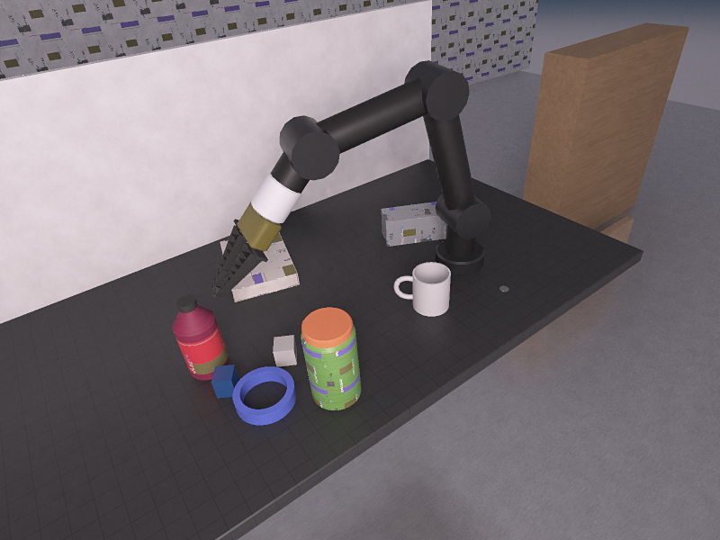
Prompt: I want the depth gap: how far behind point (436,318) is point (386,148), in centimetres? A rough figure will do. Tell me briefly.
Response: Something like 49 centimeters.

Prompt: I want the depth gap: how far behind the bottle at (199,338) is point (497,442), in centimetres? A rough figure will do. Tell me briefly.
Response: Something like 93 centimeters.

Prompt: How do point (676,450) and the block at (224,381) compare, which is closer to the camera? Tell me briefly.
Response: The block at (224,381), I think.

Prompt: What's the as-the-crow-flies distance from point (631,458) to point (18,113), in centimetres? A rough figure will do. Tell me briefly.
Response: About 195 centimeters, straight-line.

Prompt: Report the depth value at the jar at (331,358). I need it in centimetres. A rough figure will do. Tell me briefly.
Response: It's 67 centimeters away.

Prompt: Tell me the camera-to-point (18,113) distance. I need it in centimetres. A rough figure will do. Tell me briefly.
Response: 85 centimeters from the camera.

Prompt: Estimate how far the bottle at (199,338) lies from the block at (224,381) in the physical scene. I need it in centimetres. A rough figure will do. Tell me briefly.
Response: My estimate is 8 centimeters.

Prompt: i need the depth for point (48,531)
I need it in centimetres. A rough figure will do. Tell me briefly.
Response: It's roughly 62 centimeters from the lens.

